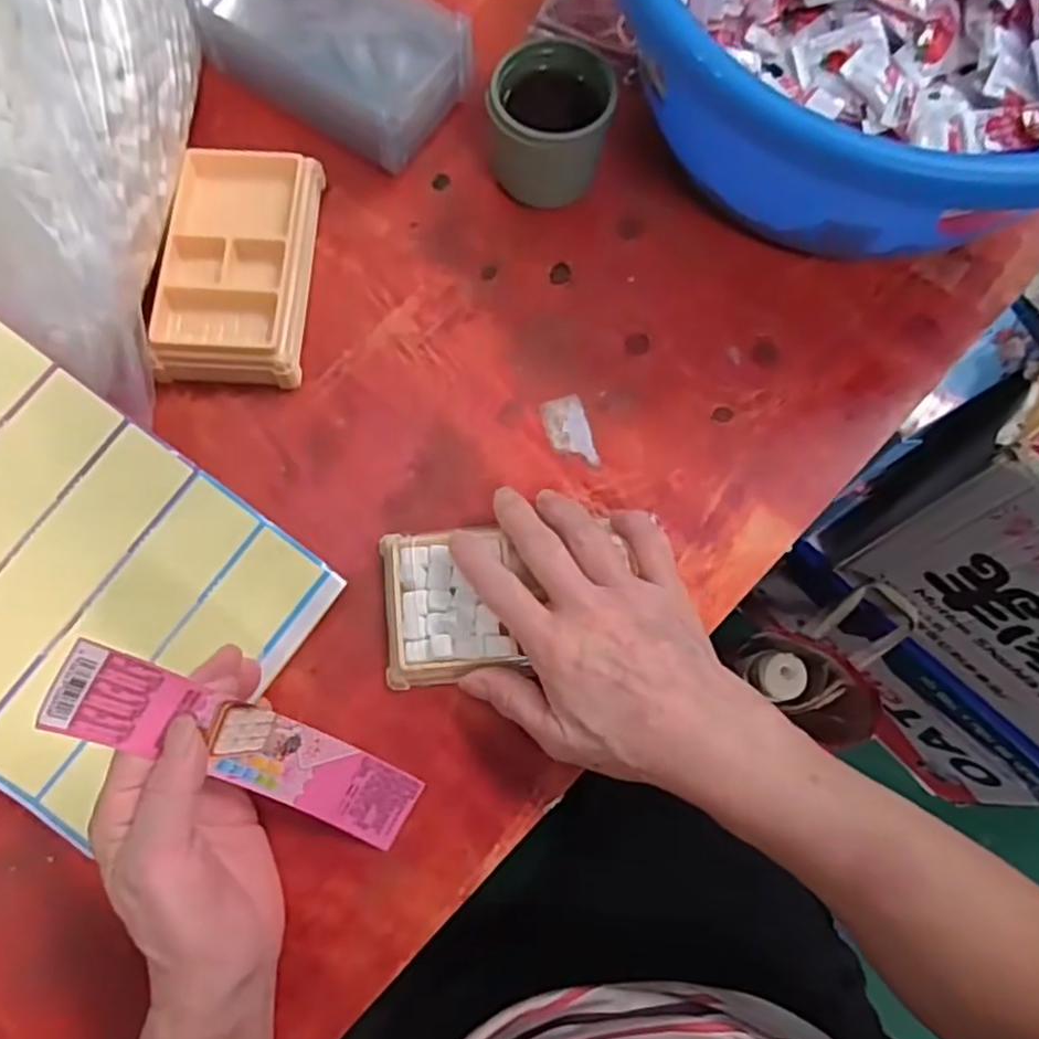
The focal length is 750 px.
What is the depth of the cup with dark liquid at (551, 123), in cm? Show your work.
Edges: (551, 37), (551, 209)
Physical span: about 9.6 cm
Span in the image = 209 - 37 = 172 px
Distance = focal length * physical span / span in the image = 750 * 9.6 / 172 = 41.9 cm
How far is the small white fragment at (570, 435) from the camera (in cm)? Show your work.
Edges: (571, 395), (595, 467)
Physical span: about 4.2 cm
Span in the image = sqrt((595 - 571)^2 + (467 - 395)^2) = 76 px
Distance = focal length * physical span / span in the image = 750 * 4.2 / 76 = 41.4 cm
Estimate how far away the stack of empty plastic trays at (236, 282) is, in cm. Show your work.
Edges: (250, 151), (221, 382)
Physical span: about 13.2 cm
Span in the image = sqrt((250 - 221)^2 + (382 - 151)^2) = 233 px
Distance = focal length * physical span / span in the image = 750 * 13.2 / 233 = 42.5 cm
